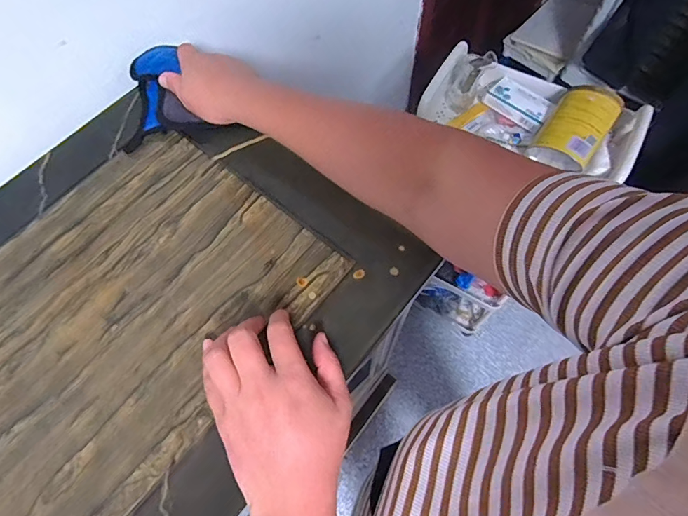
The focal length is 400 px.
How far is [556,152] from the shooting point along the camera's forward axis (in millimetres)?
721

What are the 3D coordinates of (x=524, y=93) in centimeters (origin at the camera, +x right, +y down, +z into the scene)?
(36.0, -32.8, 80.7)

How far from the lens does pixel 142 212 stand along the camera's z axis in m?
0.432

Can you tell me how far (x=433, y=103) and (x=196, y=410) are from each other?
2.445 ft

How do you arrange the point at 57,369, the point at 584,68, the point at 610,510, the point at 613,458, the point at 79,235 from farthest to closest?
the point at 584,68 → the point at 79,235 → the point at 57,369 → the point at 613,458 → the point at 610,510

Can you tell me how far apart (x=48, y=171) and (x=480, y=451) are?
0.513 metres

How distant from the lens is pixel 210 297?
15.43 inches

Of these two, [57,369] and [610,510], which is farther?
[57,369]

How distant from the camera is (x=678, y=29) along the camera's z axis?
1.194 meters

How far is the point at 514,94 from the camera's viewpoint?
807mm

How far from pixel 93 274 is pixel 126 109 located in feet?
0.684

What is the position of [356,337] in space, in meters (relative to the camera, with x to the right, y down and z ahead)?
(0.011, 0.072, 0.367)

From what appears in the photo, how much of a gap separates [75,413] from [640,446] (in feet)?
1.346

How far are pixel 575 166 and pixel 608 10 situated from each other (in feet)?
3.274

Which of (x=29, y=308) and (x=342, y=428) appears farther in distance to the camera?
(x=29, y=308)

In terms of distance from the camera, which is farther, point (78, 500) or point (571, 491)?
point (78, 500)

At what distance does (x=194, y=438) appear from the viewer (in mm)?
340

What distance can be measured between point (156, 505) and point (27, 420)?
0.141 meters

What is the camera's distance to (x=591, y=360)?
0.753ft

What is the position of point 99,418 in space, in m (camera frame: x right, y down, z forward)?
(-0.212, 0.140, 0.350)

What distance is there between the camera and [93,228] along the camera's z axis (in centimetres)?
42.5

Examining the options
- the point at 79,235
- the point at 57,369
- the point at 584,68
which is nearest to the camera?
the point at 57,369

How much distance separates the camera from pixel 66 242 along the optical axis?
1.379 feet
